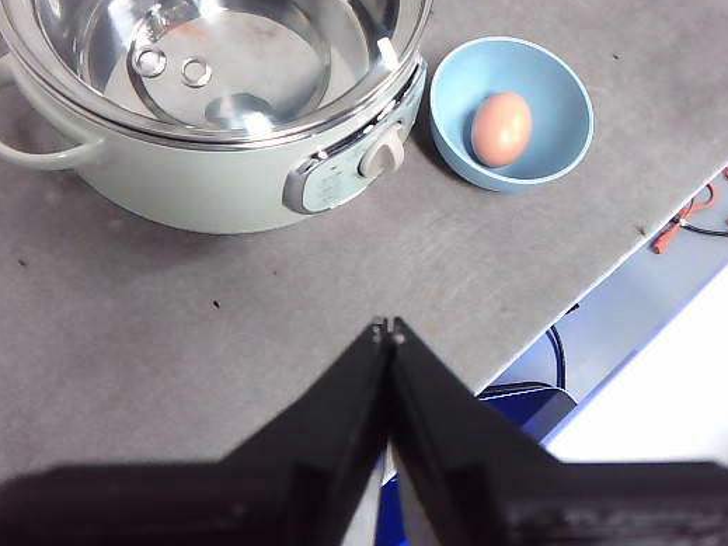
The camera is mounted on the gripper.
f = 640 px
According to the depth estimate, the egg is 467 mm from the camera.
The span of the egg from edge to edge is 45 mm.
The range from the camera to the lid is 470 mm.
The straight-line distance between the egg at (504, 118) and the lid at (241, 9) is 209 mm.
